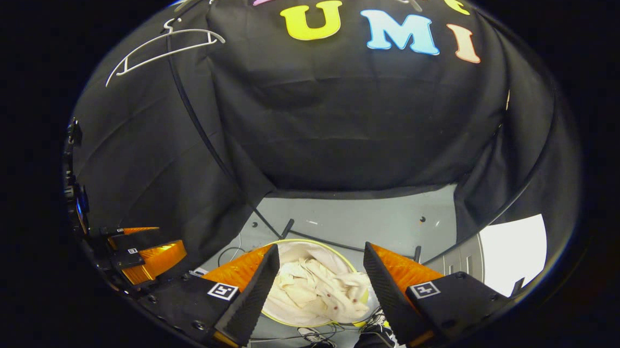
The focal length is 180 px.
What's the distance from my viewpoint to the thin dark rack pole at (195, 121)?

~0.357 m.

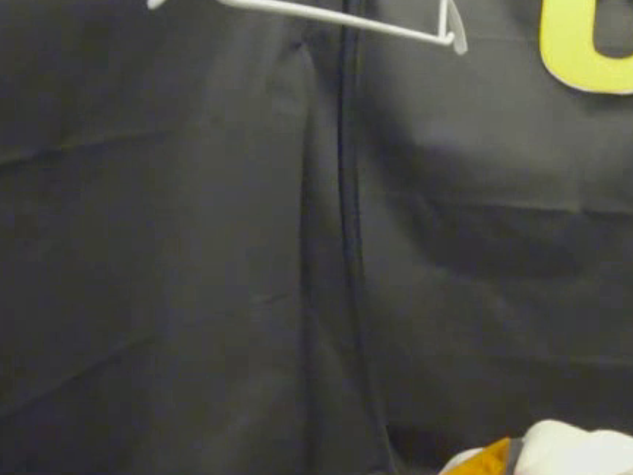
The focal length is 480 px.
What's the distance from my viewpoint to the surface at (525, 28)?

~0.788 m.

